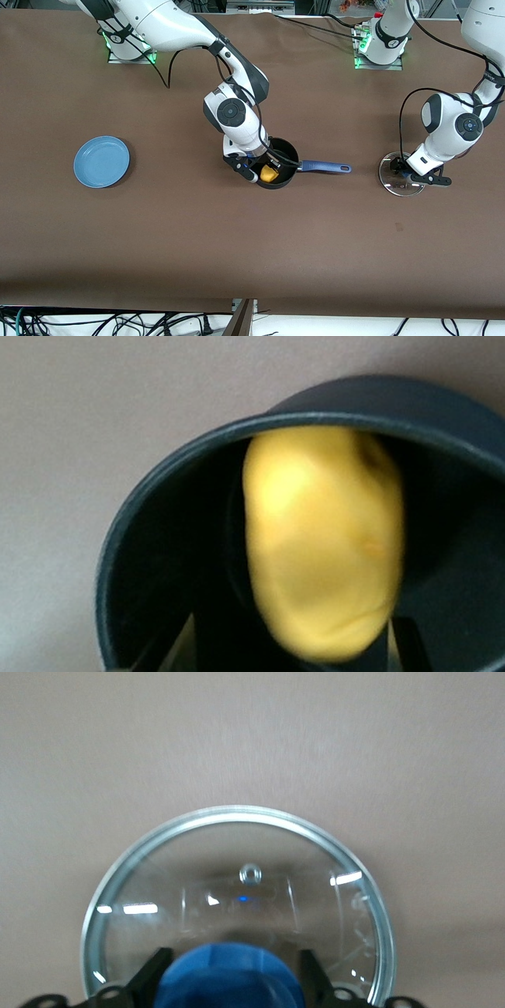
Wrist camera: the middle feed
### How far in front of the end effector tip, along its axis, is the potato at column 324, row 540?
0.7 cm

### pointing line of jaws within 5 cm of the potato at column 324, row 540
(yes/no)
Yes

